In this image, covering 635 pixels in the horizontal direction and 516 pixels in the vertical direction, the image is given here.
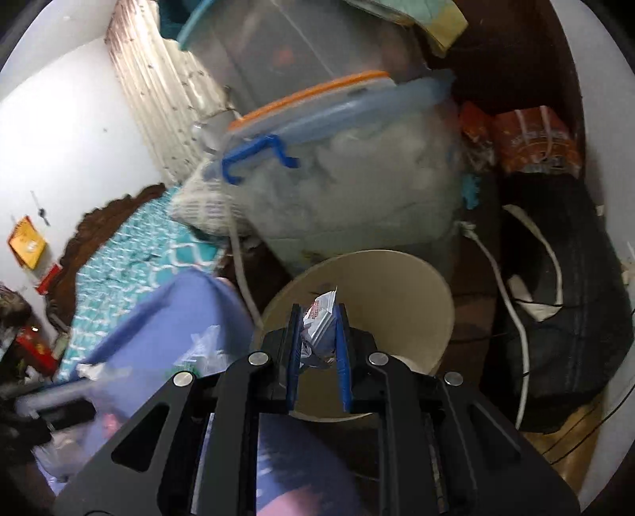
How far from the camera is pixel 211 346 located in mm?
270

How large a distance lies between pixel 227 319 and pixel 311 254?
20.5 cm

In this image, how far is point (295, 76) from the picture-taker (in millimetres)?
294

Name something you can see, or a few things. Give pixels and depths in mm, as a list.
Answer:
- crumpled wrapper (320,317): 118 mm
- bin (396,285): 294 mm

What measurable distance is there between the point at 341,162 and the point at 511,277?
41.1cm

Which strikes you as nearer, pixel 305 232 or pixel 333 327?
pixel 333 327

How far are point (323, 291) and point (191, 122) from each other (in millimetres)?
1628

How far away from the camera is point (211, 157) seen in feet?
1.379

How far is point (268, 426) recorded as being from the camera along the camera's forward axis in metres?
0.175

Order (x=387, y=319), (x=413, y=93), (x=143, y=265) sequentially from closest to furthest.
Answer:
1. (x=413, y=93)
2. (x=387, y=319)
3. (x=143, y=265)

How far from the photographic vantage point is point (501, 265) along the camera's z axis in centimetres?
41.7

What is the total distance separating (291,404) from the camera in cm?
6.6

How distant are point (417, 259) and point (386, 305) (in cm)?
8.6

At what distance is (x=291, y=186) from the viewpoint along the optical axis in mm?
357

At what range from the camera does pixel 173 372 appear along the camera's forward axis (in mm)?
263

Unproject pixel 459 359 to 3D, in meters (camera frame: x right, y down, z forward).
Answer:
(0.234, 0.172, 0.326)

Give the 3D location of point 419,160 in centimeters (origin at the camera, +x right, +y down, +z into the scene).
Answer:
(11.8, -10.8, 24.9)

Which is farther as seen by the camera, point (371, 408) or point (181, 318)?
point (181, 318)
